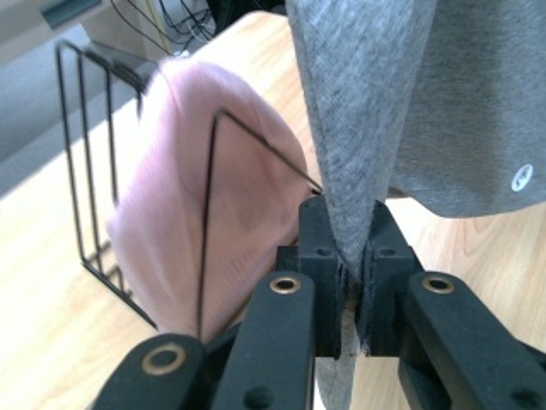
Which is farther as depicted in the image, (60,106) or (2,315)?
(60,106)

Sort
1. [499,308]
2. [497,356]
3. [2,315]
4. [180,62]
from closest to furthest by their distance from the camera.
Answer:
[497,356], [180,62], [499,308], [2,315]

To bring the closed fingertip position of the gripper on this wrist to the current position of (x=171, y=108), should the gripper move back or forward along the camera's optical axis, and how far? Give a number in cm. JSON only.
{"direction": "forward", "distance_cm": 6.3}

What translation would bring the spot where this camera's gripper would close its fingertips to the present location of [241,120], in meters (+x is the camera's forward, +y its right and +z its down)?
(0.100, -0.037, -0.054)

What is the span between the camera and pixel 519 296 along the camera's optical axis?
0.281 metres

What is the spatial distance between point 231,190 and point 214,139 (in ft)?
0.142

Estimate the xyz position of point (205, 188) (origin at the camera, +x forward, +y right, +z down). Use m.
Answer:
(0.212, -0.037, -0.009)

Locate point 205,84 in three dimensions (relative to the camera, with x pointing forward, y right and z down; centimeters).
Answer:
(18.5, -3.3, -6.0)

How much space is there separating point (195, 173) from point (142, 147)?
31mm

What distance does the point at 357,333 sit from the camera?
0.088 meters

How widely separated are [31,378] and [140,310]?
9.3 centimetres

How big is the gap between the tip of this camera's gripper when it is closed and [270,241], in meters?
0.195

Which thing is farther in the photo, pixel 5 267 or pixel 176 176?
pixel 5 267

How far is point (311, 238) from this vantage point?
8.6 centimetres

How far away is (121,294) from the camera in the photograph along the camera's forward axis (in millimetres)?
338

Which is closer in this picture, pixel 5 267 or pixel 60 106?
pixel 5 267

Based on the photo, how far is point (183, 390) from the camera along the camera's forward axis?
0.166 feet

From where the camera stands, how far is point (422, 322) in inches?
2.38

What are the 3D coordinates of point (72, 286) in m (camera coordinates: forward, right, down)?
(0.353, -0.184, 0.075)

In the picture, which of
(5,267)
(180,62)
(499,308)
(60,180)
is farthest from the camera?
(60,180)

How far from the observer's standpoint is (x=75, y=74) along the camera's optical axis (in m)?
1.745

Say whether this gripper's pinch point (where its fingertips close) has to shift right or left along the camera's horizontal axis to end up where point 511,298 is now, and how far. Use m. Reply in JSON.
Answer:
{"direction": "right", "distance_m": 0.172}

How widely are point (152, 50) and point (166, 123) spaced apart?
171.4cm

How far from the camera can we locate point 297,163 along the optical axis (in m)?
0.277

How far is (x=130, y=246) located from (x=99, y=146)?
1.067 feet

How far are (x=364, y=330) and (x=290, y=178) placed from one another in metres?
0.206

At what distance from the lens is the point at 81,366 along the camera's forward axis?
30.6cm
